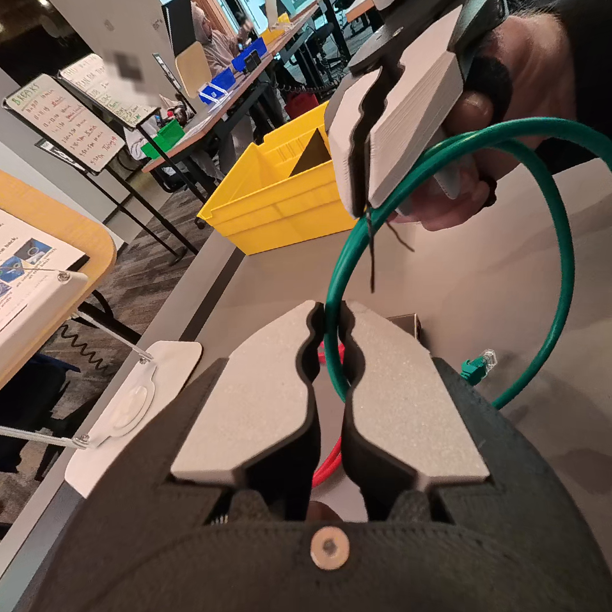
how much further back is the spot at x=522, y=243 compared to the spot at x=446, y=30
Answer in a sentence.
The spot at x=522, y=243 is farther from the camera than the spot at x=446, y=30 by 14.0 centimeters.
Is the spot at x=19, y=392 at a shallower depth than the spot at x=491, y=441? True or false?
false
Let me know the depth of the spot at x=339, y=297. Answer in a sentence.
The camera is separated from the spot at x=339, y=297 by 12.4 centimeters.
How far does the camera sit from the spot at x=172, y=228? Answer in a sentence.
In camera coordinates, the spot at x=172, y=228 has a depth of 174.8 centimeters.
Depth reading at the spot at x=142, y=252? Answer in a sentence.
The spot at x=142, y=252 sits 417.1 centimeters from the camera.
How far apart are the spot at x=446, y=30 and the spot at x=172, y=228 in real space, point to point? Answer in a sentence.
As the crow flies, the spot at x=446, y=30 to the spot at x=172, y=228 is 179.8 centimeters.
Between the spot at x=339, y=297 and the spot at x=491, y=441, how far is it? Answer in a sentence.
Taking depth into account, the spot at x=491, y=441 and the spot at x=339, y=297 are 7.4 centimeters apart.
